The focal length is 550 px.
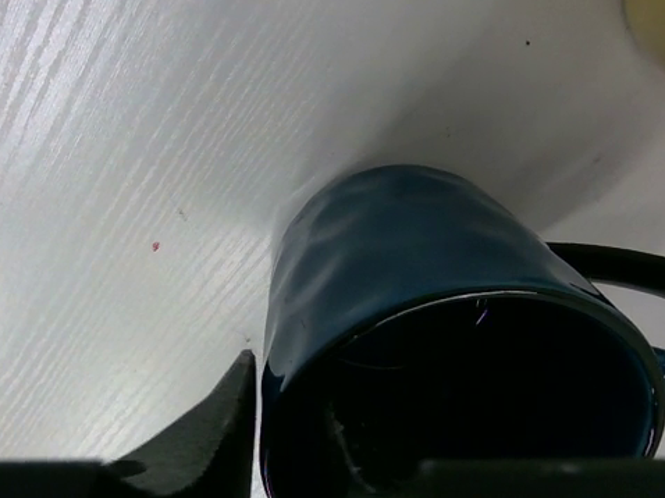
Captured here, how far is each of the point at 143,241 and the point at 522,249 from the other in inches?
4.69

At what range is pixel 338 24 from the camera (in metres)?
0.156

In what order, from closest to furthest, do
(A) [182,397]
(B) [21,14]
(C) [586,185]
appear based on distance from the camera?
(B) [21,14] → (C) [586,185] → (A) [182,397]

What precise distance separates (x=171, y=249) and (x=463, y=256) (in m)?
0.105

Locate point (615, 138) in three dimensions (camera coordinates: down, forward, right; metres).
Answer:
(-0.035, 0.181, 0.089)

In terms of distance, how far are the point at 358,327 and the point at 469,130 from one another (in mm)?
95

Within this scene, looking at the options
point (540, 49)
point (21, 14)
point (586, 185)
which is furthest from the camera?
point (586, 185)

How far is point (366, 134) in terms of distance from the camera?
0.562 ft

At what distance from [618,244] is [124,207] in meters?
0.171

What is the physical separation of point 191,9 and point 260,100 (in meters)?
0.031

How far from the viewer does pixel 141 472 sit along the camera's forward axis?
0.066 meters

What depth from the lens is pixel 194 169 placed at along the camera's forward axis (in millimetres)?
170

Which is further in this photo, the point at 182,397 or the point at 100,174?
the point at 182,397

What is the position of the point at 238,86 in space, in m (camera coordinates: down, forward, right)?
(-0.047, 0.160, -0.028)

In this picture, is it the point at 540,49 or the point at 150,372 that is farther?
the point at 150,372

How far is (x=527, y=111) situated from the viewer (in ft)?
0.570

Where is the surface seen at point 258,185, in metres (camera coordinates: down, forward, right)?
(-0.020, 0.175, -0.024)

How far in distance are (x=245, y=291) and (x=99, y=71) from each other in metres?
0.084

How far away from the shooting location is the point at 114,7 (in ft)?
0.482

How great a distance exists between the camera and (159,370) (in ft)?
0.671

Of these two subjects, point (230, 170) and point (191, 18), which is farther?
point (230, 170)

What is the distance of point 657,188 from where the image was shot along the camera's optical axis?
191 mm

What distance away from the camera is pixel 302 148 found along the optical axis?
17.1 cm
